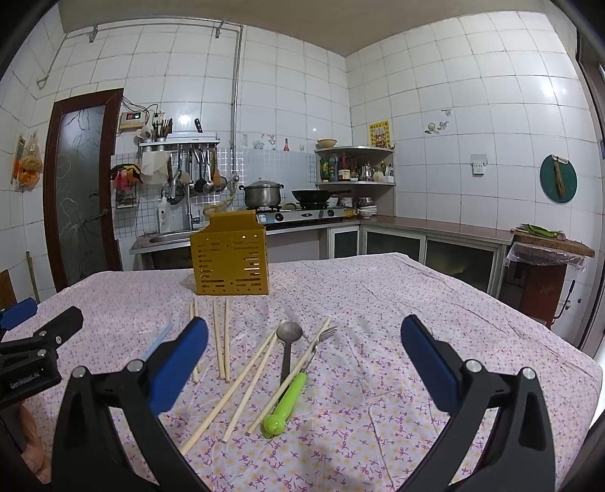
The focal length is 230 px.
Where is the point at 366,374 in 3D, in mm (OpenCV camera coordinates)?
(68, 135, 217)

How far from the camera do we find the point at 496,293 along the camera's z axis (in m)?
0.928

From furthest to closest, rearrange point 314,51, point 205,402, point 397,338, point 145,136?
point 314,51 > point 145,136 > point 397,338 > point 205,402

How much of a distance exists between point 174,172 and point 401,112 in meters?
1.999

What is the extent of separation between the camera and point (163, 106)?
123.0 cm

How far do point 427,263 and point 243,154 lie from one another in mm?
1548

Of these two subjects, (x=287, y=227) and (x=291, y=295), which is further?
(x=287, y=227)

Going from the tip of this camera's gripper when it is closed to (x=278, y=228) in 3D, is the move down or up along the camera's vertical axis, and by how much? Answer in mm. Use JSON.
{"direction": "up", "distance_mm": 152}

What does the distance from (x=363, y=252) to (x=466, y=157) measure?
1.152 m

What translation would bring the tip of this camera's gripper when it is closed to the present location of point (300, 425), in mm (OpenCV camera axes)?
(-4, 115, 28)

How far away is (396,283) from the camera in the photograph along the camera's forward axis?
1.544 ft

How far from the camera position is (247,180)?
1.744 metres

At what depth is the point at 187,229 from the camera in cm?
145.2

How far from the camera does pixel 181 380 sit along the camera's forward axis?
7.2cm

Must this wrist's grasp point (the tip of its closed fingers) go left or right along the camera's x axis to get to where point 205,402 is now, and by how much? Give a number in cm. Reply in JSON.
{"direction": "left", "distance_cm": 9.7}

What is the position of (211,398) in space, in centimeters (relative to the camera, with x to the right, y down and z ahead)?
(-9.2, 15.0, 18.5)

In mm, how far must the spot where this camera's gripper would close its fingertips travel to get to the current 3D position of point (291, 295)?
318

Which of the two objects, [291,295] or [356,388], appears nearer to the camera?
[356,388]

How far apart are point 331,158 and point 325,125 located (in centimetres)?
39.1

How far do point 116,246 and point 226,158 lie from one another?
1052mm

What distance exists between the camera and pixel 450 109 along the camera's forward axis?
4.532 ft

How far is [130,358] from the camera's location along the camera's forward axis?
220mm

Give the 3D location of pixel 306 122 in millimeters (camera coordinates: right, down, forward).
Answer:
(30, -1185, 1975)

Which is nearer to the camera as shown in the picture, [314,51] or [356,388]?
[356,388]

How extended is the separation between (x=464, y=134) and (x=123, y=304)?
85.64 inches

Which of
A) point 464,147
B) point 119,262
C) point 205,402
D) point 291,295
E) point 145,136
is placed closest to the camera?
point 205,402

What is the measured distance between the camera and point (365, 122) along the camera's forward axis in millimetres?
2131
